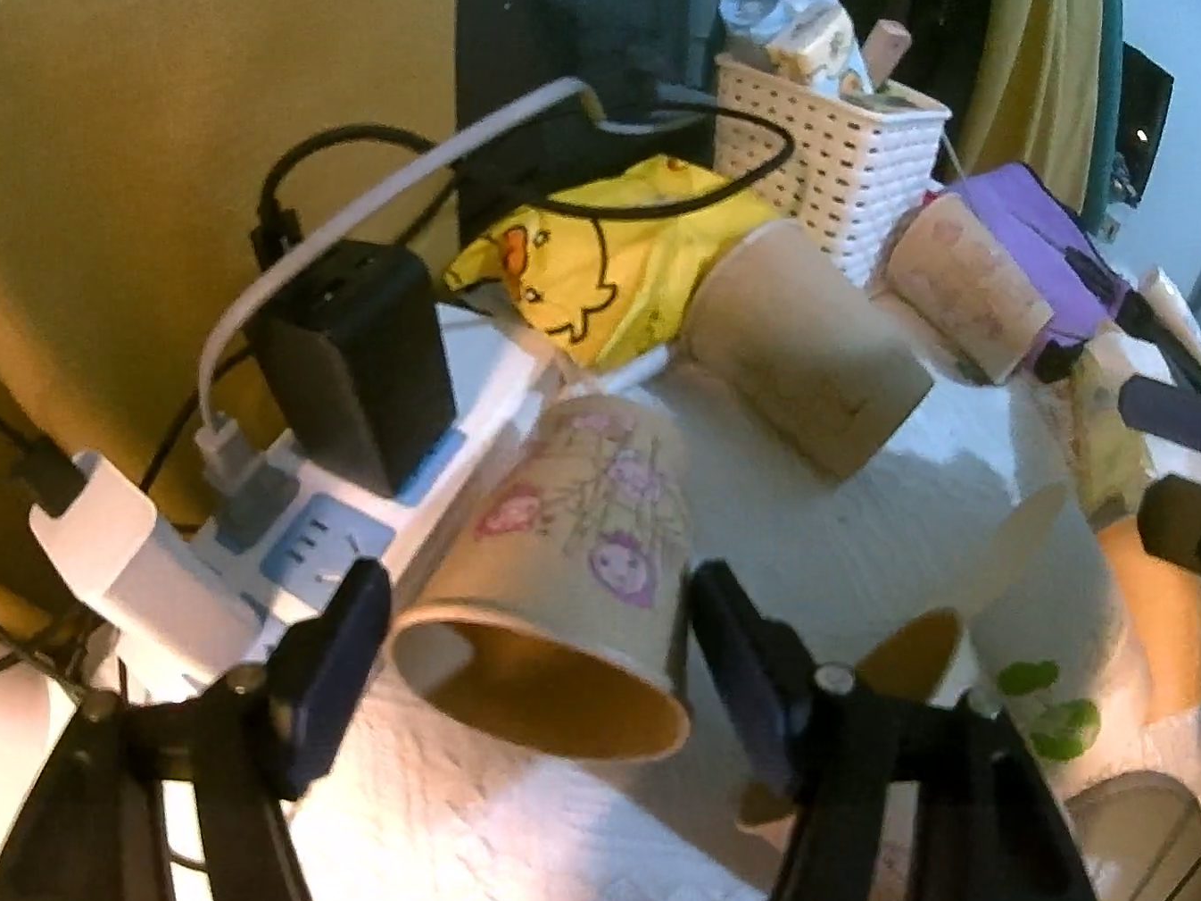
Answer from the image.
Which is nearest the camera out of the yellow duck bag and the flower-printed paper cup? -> That's the flower-printed paper cup.
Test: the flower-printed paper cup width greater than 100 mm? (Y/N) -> N
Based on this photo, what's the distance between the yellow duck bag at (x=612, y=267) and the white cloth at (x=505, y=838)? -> Just about 175 mm.
